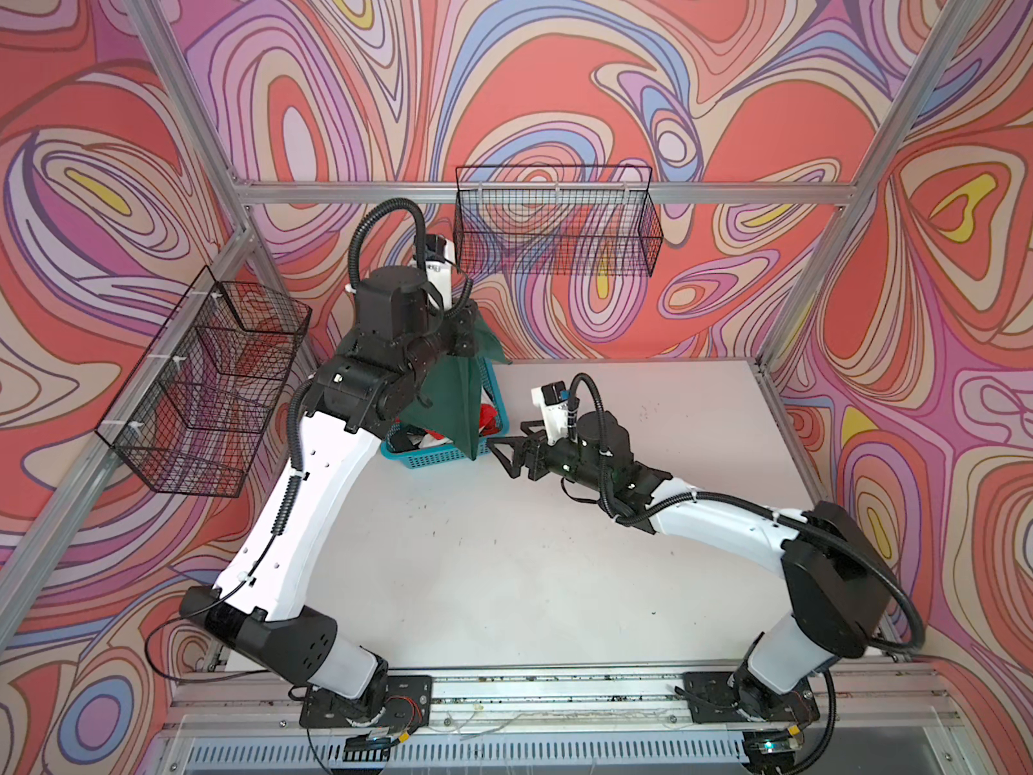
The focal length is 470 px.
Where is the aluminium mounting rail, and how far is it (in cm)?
(619, 724), 72.9 cm
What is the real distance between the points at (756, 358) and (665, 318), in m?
0.305
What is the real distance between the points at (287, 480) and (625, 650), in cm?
64.2
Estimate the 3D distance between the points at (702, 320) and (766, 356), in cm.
22.5
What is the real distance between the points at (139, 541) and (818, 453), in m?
1.301
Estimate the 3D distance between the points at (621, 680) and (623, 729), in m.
0.070
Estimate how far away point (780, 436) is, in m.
1.110
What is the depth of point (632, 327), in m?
1.216
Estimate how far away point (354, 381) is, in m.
0.448
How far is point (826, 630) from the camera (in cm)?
46.7
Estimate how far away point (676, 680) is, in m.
0.783
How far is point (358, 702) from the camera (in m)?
0.623
